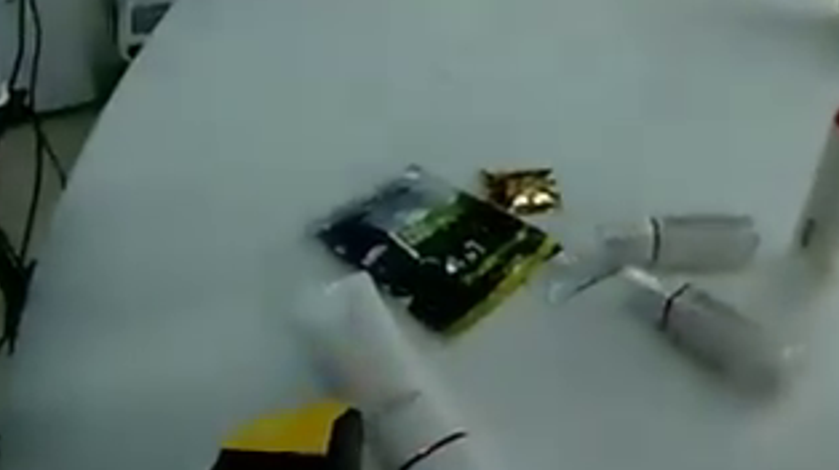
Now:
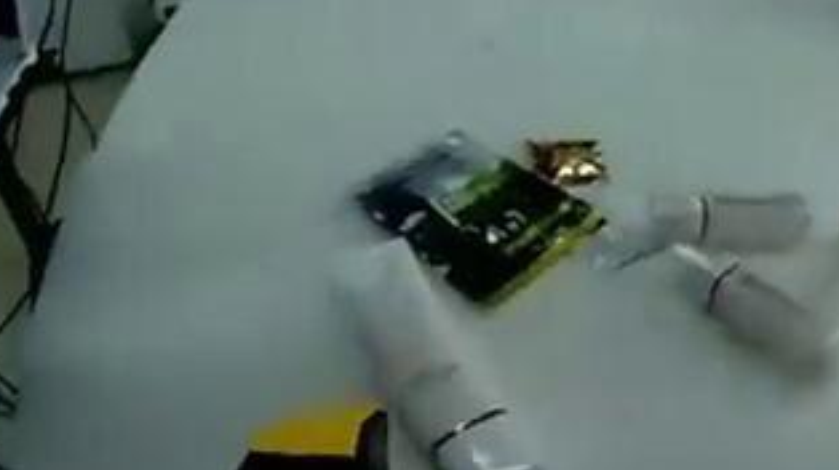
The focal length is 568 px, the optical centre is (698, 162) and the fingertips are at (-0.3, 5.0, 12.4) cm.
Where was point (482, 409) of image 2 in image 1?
[446, 432]
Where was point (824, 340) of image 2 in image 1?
[777, 355]
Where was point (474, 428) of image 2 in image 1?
[439, 450]
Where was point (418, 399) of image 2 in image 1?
[384, 424]
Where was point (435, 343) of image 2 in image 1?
[399, 372]
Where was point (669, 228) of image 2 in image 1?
[621, 251]
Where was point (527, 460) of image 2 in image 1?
out of view
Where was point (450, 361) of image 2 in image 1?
[413, 389]
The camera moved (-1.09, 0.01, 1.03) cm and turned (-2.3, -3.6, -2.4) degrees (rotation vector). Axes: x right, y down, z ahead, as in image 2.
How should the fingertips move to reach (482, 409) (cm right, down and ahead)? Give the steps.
Same point in image 1: (446, 432)
Lens distortion: too large to triangulate
Depth by eye ≈ 22.7 cm
Right of the camera ≈ -9.8 cm
Down from the camera ≈ 11.2 cm
Offset = (right, down, depth) - fingertips = (-9.8, 11.2, 22.7) - (-0.3, 5.0, 12.4) = (-9.5, 6.2, 10.3) cm
Between the fingers? no
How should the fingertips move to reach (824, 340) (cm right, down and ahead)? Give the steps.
Same point in image 1: (777, 355)
Lens distortion: too large to triangulate
Depth by eye ≈ 31.3 cm
Right of the camera ≈ 7.3 cm
Down from the camera ≈ 10.3 cm
Offset = (right, down, depth) - fingertips = (7.3, 10.3, 31.3) - (-0.3, 5.0, 12.4) = (7.6, 5.3, 18.9) cm
Between the fingers? no
